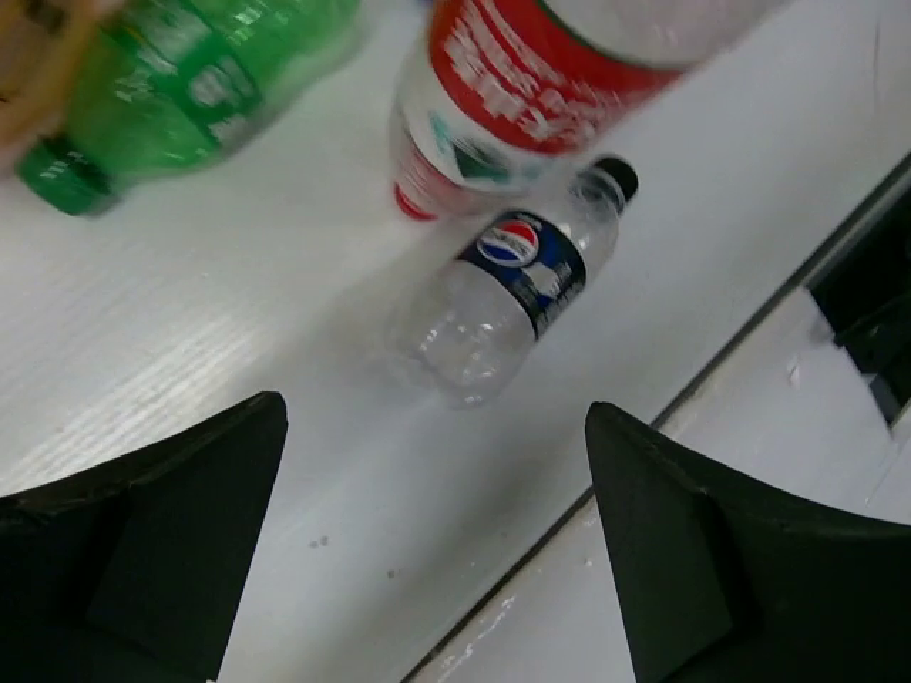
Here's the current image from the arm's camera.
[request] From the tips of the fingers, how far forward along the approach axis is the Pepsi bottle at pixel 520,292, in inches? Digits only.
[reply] 3.5
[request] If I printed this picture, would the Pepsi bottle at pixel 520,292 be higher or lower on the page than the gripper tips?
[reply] higher
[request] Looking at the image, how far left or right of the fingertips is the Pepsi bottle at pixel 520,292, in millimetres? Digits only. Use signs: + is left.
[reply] -33
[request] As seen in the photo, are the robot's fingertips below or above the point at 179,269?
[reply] below
